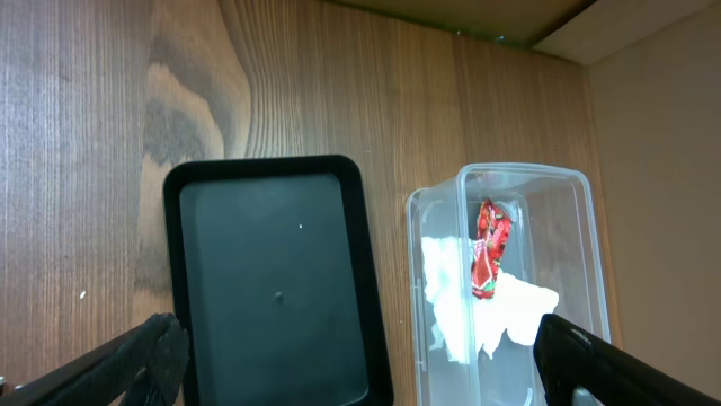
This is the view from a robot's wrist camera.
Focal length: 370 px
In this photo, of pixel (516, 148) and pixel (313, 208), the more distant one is pixel (516, 148).
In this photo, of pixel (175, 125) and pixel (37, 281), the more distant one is pixel (175, 125).
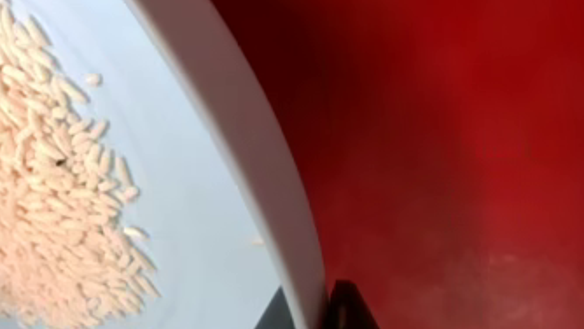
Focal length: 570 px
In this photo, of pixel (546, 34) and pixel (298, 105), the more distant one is pixel (298, 105).
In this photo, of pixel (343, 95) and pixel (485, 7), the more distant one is pixel (343, 95).
